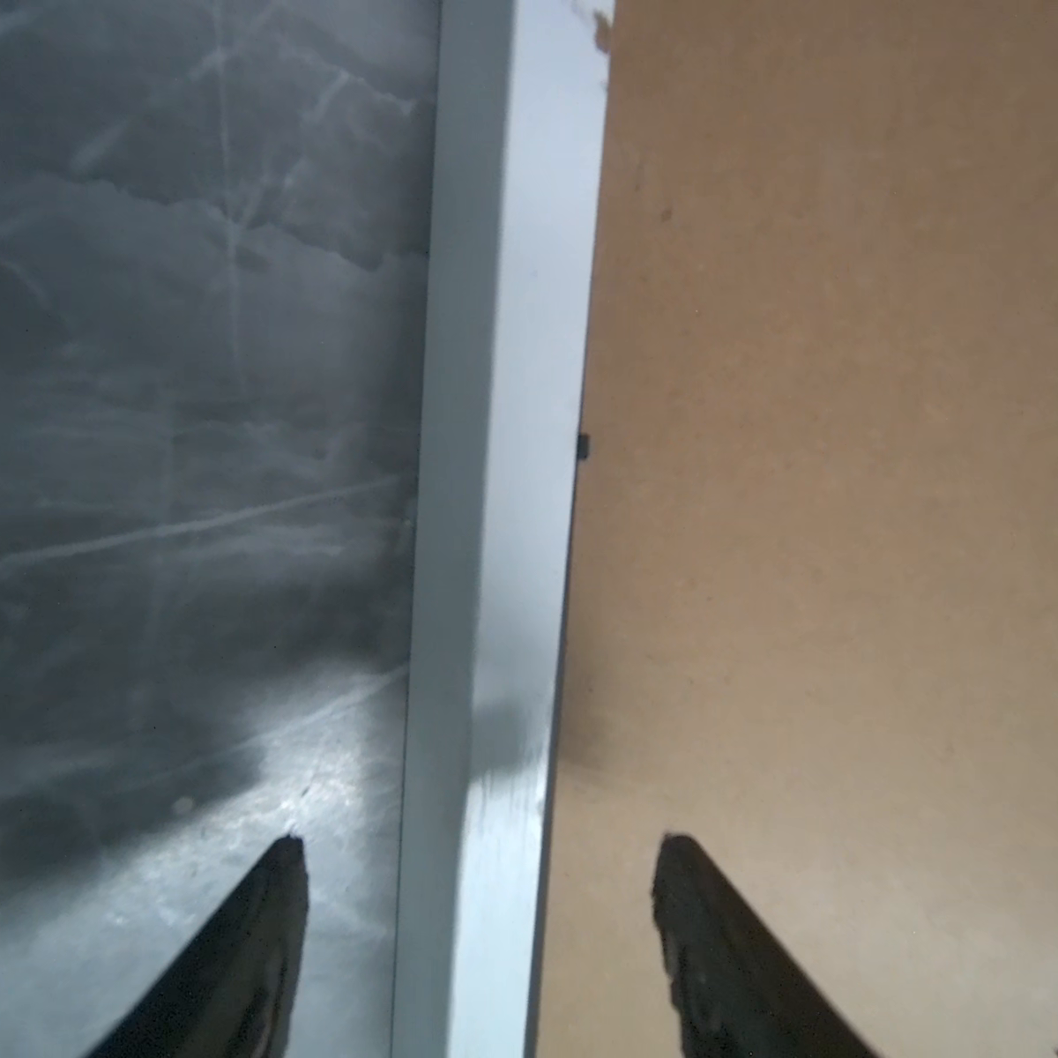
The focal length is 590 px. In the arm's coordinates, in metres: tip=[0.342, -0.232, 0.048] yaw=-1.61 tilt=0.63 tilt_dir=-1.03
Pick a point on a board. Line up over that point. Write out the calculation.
Board: at (960, 459)
Spot straight below the gripper: (450, 833)
Gap right in the image ≈ 0.090 m
Gap up in the image ≈ 0.061 m
Image right, in the arm's axes = (cos(yaw), sin(yaw)) = (cos(-1.61), sin(-1.61)) = (-0.039, -0.999)
Image up, in the arm's axes = (-sin(yaw), cos(yaw)) = (0.999, -0.039)
Move = gap right · image right + gap up · image up = 0.090 · (-0.039, -0.999) + 0.061 · (0.999, -0.039) = (0.057, -0.092) m
Goal = tip + move = (0.342, -0.232) + (0.057, -0.092) = (0.399, -0.324) m
Distance to move = √(0.057² + (-0.092)²) = 0.108 m
Lined up already (within 0.02 m)? 0.108 ≥ 0.02, so no
